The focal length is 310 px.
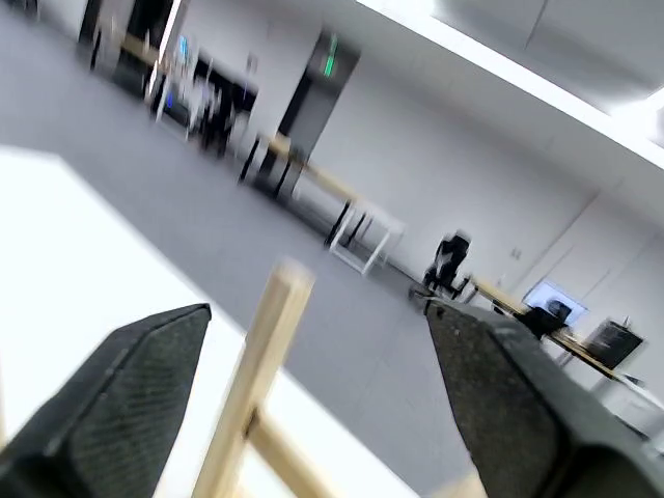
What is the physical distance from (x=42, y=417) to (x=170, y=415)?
0.105 ft

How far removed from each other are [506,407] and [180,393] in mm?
77

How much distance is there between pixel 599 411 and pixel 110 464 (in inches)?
3.34

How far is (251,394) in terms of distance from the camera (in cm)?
16.5

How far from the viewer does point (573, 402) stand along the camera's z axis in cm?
5.3

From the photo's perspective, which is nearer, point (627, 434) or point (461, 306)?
point (627, 434)

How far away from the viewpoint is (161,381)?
72 millimetres

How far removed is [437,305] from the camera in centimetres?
8.9

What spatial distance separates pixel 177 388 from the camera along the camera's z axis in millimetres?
81

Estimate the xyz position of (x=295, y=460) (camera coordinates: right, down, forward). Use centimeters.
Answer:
(-1.8, 9.8, 16.4)

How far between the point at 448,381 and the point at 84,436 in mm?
79

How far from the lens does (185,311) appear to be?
8.6cm

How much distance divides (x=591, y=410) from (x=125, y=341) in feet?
0.287

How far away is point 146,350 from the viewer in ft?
0.218

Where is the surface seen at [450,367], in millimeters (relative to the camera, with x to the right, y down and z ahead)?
(32, 25, 83)

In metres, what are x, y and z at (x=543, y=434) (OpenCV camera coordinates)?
(0.037, 0.028, 0.054)

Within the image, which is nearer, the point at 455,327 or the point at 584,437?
the point at 584,437

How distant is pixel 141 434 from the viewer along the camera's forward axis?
65mm

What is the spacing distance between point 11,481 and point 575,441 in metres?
0.082

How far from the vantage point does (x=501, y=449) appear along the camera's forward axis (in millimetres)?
64

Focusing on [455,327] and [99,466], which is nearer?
[99,466]
